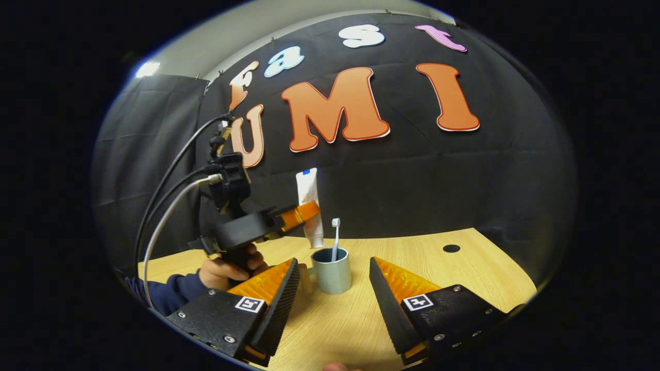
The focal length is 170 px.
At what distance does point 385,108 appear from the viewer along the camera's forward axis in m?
0.427

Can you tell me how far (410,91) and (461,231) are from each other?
0.555m

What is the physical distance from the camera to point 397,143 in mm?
447

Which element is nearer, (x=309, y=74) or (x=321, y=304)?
(x=321, y=304)

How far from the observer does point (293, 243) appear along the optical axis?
24.38 inches

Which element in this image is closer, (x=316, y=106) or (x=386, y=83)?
(x=386, y=83)

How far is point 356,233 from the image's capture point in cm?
59.8

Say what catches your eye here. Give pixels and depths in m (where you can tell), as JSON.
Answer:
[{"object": "grey cup", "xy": [332, 270], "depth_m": 0.277}, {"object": "white toothbrush", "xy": [335, 237]}, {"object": "light wooden desktop", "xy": [454, 273], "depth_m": 0.248}, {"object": "toothpaste tube", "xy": [308, 187]}]

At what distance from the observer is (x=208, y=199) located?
0.782m

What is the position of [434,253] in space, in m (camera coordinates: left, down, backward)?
(-0.293, 0.204, -0.366)

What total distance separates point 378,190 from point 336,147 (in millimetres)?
210

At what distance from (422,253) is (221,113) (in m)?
1.249

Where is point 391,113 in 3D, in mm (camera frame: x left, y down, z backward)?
(-183, -262, -425)

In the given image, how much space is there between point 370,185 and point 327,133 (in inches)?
9.48

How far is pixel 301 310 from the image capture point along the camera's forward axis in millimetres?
230

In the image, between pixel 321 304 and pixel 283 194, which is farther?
pixel 283 194

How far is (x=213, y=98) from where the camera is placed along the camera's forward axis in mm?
770

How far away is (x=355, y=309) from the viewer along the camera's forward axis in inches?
8.80
